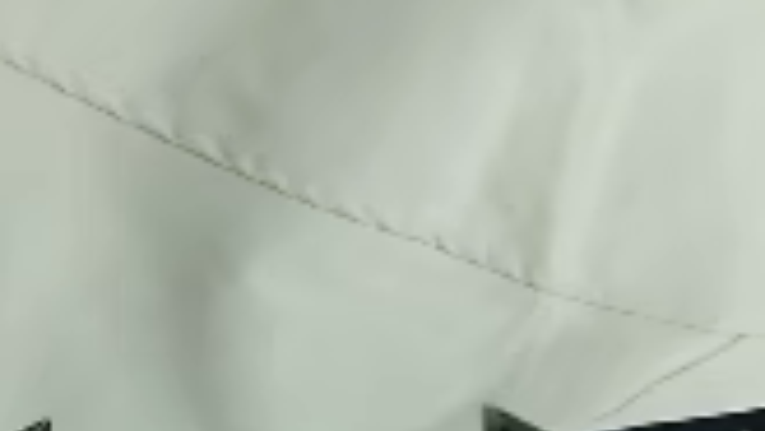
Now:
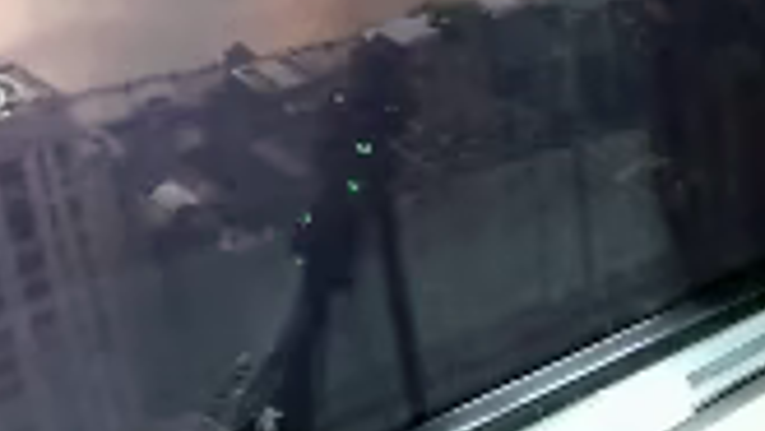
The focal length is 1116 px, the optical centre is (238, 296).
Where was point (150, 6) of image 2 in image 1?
out of view
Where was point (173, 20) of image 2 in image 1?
out of view
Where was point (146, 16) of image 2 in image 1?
out of view
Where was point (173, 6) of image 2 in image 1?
out of view
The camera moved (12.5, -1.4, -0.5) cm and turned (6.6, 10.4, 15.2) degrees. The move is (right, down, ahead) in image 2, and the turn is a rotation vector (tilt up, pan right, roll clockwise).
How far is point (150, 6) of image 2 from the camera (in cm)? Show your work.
In image 1: out of view, so can't triangulate
Depth ≈ 38.5 cm
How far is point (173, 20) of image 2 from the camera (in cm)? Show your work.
In image 1: out of view, so can't triangulate
Depth ≈ 39.2 cm
